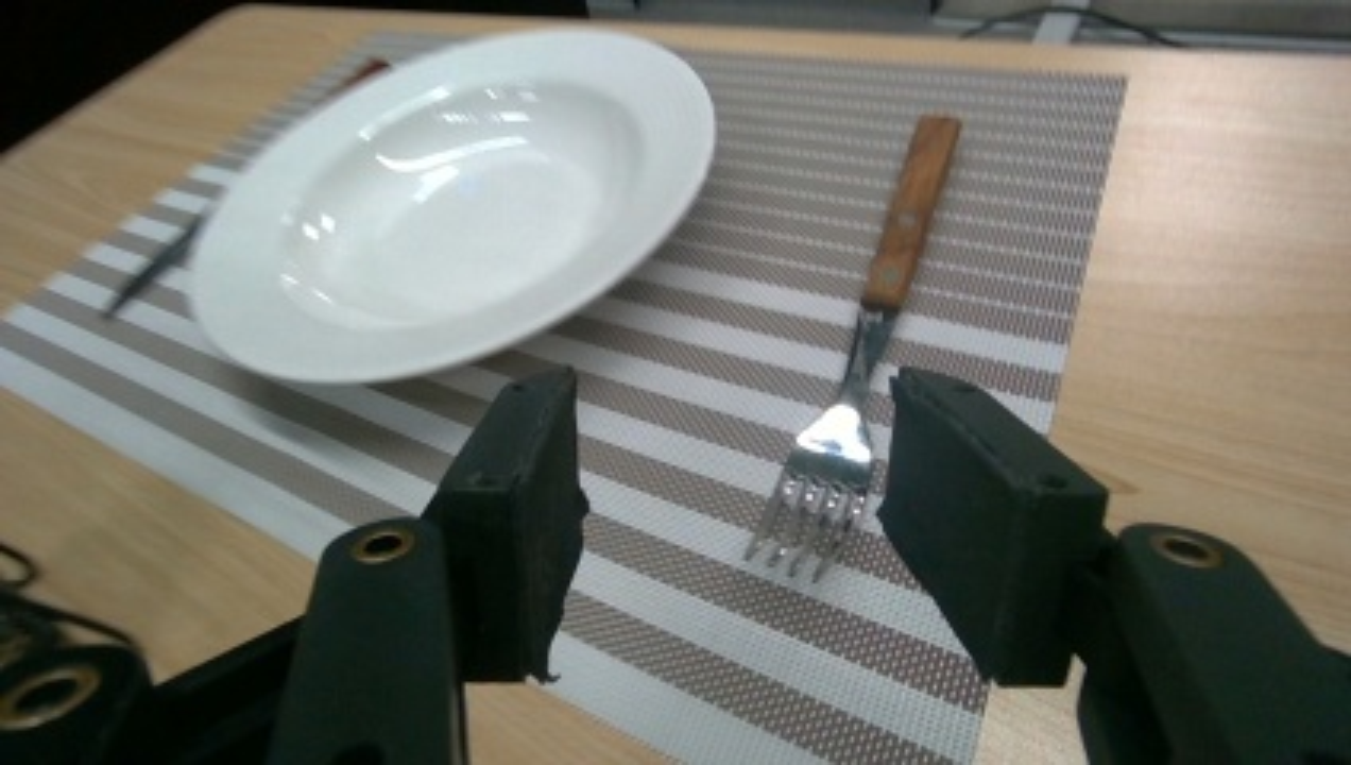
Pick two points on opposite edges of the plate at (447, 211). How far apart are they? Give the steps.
Physical size ≈ 20.0 cm
Opposite edges: (207, 330), (700, 83)
Size in the image = √((700 - 207)² + (330 - 83)²) = 551 px
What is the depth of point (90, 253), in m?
0.352
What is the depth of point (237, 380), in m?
0.269
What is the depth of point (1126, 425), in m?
0.186
